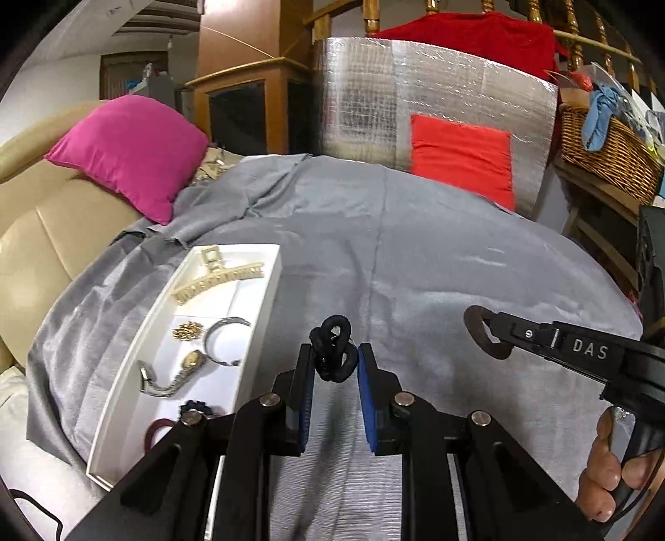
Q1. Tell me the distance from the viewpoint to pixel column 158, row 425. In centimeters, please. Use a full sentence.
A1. In this image, the depth of pixel column 158, row 425 is roughly 17.4 cm.

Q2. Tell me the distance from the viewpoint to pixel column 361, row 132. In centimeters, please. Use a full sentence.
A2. In this image, the depth of pixel column 361, row 132 is roughly 90.7 cm.

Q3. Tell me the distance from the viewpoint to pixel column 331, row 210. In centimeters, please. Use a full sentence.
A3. In this image, the depth of pixel column 331, row 210 is roughly 56.8 cm.

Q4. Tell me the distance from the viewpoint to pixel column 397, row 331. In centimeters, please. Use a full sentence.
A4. In this image, the depth of pixel column 397, row 331 is roughly 28.4 cm.

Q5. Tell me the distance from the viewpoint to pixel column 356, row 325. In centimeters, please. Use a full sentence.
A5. In this image, the depth of pixel column 356, row 325 is roughly 28.7 cm.

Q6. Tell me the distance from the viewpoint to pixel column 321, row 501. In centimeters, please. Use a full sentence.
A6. In this image, the depth of pixel column 321, row 501 is roughly 14.2 cm.

